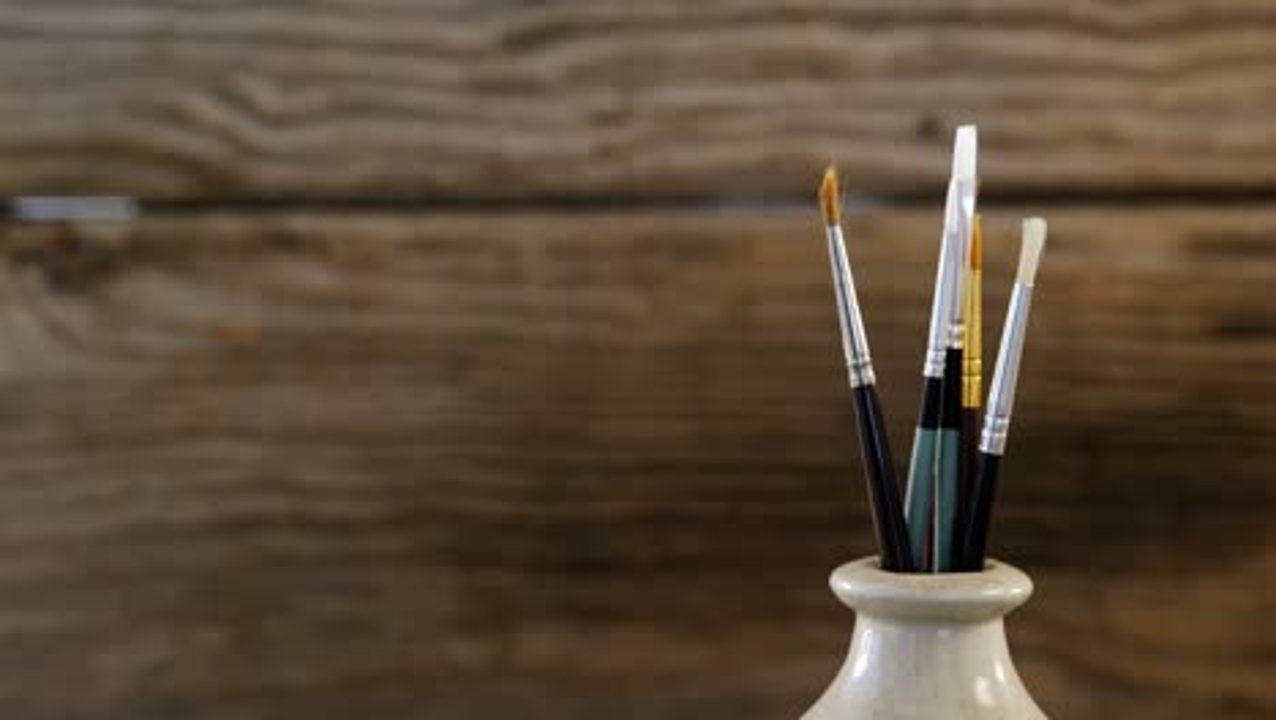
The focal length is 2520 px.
* **the spot at (x=1179, y=489) → the black brush handle at (x=882, y=484) length:** 18.9 cm.
* **the vase rim camera depth:** 65.8 cm.
* **the teal brush handle at (x=947, y=497) depth from viewpoint:** 68.7 cm.
* **the paintbrush at (x=944, y=366) camera distance:** 68.7 cm.
* **camera range to the silver ferrule at (x=944, y=285):** 68.9 cm.
* **the black brush handle at (x=882, y=484) distance to camera:** 68.4 cm.
* **sensor-to-spot at (x=1056, y=66) distance:** 83.5 cm.
